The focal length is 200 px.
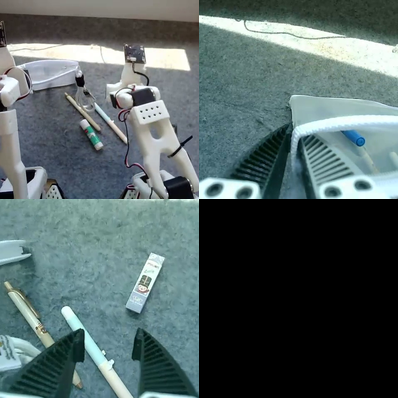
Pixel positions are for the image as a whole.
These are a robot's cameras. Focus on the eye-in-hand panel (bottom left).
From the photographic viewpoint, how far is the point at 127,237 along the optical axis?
22.6 cm

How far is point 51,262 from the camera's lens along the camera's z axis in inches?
9.34

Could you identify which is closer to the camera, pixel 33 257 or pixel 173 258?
pixel 173 258

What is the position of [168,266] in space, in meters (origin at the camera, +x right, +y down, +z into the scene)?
(0.073, -0.033, 0.216)

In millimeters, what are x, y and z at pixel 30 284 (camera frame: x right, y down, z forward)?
(-81, -16, 238)

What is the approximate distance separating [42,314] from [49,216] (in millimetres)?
117

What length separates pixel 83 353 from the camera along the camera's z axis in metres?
0.123

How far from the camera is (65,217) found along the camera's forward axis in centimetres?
24.1

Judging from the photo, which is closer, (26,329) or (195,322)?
(195,322)

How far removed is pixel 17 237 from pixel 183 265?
19.3 centimetres

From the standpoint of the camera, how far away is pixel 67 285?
9.07 inches

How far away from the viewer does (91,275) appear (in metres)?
0.228

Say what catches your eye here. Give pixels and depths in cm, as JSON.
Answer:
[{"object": "slim beige plastic pen", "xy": [26, 309], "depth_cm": 22.7}, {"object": "small grey box", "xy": [144, 285], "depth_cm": 20.1}, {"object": "pale blue pen", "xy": [73, 322], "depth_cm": 21.5}]

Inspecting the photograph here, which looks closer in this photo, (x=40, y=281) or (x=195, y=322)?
(x=195, y=322)

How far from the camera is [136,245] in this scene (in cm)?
22.4

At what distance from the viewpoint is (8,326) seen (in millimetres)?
237

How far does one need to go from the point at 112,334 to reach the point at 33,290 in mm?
104

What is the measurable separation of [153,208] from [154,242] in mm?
39
